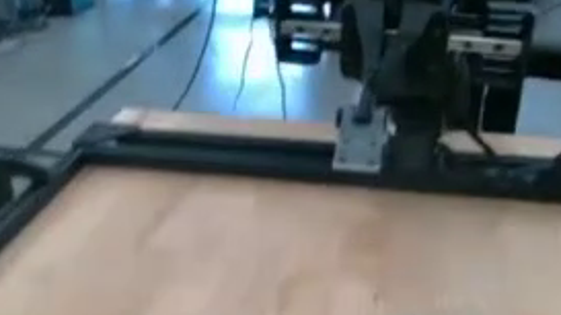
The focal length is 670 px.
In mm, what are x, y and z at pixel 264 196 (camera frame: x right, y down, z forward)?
(-18, 42, 689)

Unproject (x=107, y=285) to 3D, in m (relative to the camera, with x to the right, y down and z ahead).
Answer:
(-0.144, 0.106, 0.541)

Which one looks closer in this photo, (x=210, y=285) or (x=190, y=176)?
(x=210, y=285)

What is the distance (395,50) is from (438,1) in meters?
0.065

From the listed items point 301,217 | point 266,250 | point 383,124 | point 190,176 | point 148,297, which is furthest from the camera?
point 383,124

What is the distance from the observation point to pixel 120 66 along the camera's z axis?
404.0 cm

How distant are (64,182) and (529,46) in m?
0.470

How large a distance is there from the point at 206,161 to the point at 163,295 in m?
0.231

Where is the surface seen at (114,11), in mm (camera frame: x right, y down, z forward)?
(-1290, -1112, 5216)

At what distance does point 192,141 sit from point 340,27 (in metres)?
0.340

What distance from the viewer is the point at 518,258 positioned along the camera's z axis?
0.592 m

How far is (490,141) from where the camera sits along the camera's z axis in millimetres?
829

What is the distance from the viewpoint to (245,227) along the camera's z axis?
0.634 meters

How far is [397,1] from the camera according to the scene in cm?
48.1

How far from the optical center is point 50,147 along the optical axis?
9.667ft

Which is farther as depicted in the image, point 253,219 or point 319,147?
point 319,147

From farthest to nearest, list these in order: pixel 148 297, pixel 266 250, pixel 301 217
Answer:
pixel 301 217 → pixel 266 250 → pixel 148 297

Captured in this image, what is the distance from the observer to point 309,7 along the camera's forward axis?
1.671 ft

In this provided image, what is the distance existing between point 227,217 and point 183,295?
0.133 meters

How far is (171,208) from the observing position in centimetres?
66.2

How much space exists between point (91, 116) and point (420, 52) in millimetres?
2994

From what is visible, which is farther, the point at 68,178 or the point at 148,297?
the point at 68,178

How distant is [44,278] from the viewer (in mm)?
549
